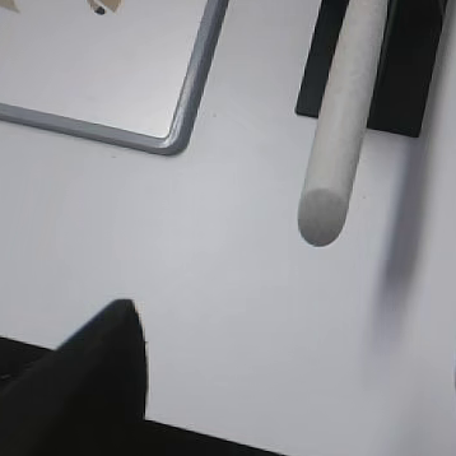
Query: How far away along the pointing direction is the handle at [352, 79] from the gripper fingertips?
A: 30.0 cm
B: 20.0 cm
C: 13.3 cm
Result: C
Query: how far to strafe and how far to raise or lower to aim at the handle at [352, 79]
A: right: 2.0 cm; up: 2.3 cm
B: left: 2.0 cm; down: 2.3 cm
C: right: 2.0 cm; down: 2.3 cm
D: left: 2.0 cm; up: 2.3 cm
Result: A
